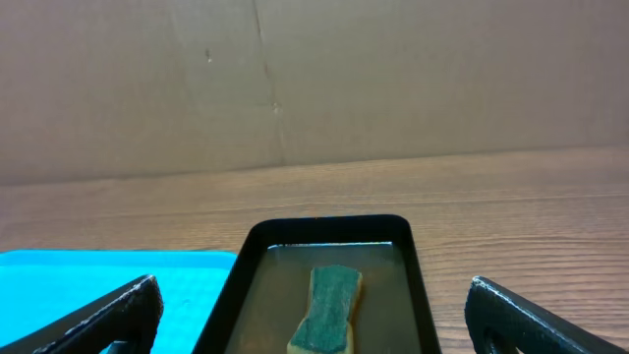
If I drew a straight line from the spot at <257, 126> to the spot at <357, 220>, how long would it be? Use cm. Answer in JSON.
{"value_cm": 32.6}

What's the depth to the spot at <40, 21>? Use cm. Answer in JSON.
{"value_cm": 57.9}

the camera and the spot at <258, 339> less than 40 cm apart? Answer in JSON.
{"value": true}

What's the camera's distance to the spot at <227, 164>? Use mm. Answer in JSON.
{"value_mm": 672}

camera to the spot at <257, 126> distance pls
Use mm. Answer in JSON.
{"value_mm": 624}

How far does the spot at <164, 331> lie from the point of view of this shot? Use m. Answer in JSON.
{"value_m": 0.316}

